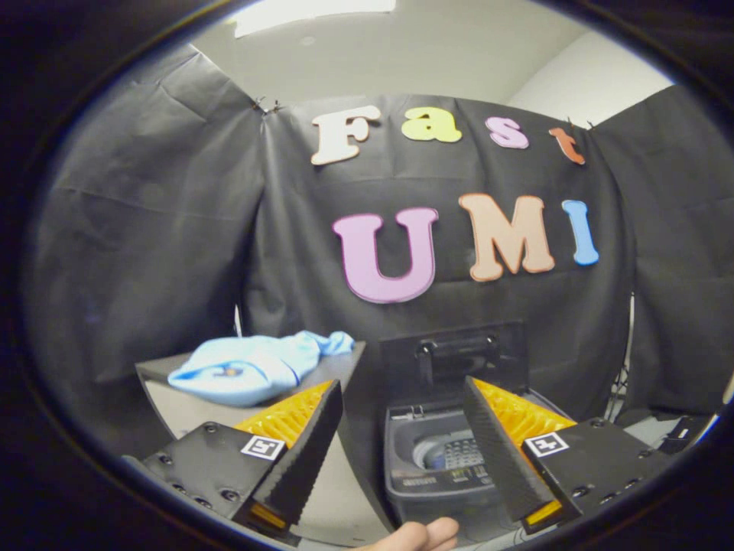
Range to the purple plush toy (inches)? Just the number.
Not in this picture
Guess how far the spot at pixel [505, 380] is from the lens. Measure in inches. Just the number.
18.3
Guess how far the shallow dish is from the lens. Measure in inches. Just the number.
No shallow dish in view
